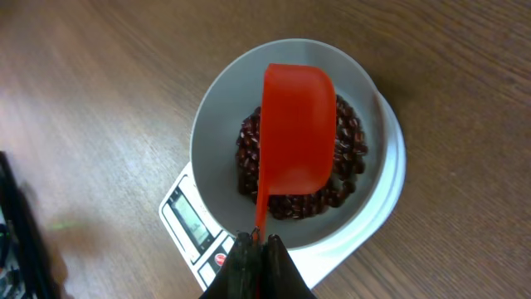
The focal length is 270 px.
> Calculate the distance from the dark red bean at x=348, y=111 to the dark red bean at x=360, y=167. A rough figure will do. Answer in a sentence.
The direct distance between the dark red bean at x=348, y=111 and the dark red bean at x=360, y=167 works out to 4cm.
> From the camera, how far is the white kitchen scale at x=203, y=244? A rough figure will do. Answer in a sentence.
From the viewpoint of this photo, the white kitchen scale at x=203, y=244 is 24cm away.
